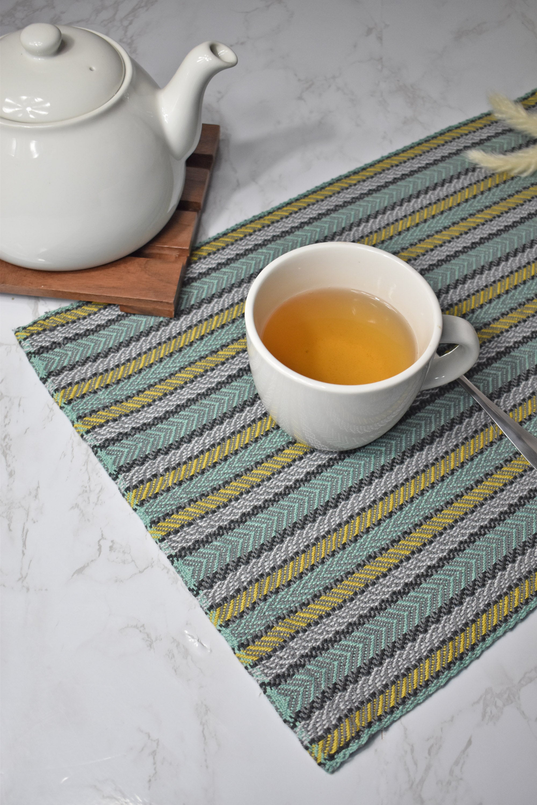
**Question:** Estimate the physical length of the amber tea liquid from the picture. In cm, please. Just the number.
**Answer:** 8

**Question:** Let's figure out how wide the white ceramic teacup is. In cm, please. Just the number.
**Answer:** 10

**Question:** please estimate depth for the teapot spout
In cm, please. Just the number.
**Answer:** 48

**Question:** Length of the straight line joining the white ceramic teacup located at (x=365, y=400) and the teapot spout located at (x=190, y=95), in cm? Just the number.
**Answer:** 20

